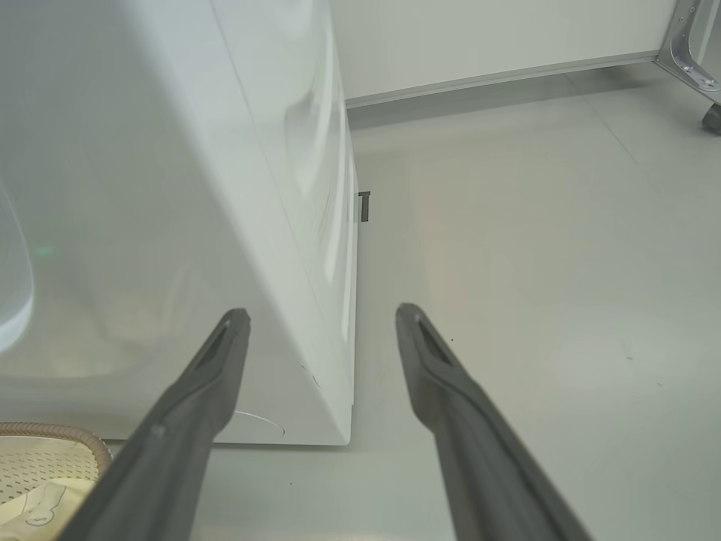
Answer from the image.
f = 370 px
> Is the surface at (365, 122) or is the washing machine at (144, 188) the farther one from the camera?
The surface at (365, 122).
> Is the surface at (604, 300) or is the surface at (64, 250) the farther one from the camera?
The surface at (604, 300).
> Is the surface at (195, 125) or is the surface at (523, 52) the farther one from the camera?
The surface at (523, 52).
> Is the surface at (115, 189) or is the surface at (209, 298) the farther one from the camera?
The surface at (209, 298).
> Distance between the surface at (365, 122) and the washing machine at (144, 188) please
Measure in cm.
Approximately 72.8 centimeters.
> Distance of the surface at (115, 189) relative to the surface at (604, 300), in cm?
Approximately 51.1 centimeters.
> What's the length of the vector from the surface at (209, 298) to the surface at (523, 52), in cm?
Approximately 70.2 centimeters.
